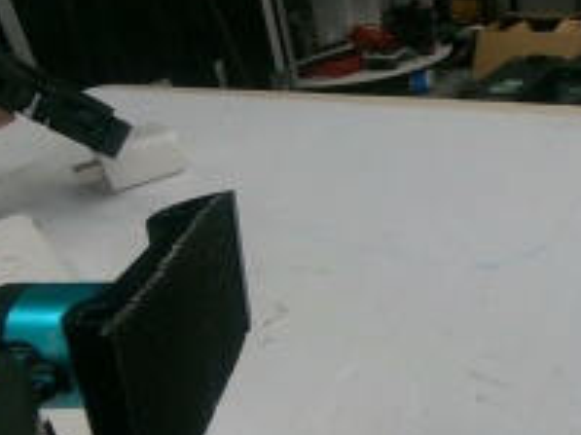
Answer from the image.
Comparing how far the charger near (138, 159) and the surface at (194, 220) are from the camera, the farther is the charger near (138, 159).
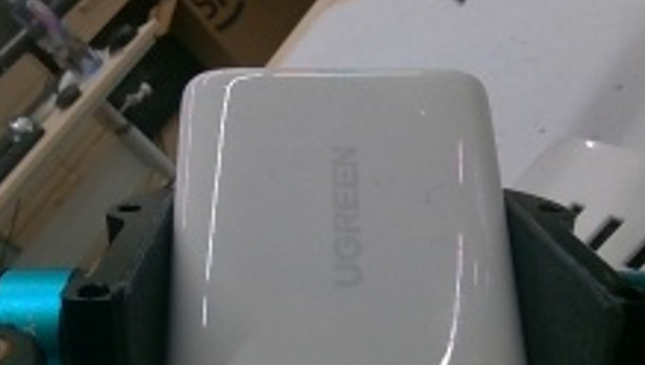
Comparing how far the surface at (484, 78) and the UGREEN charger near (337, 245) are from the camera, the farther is the surface at (484, 78).
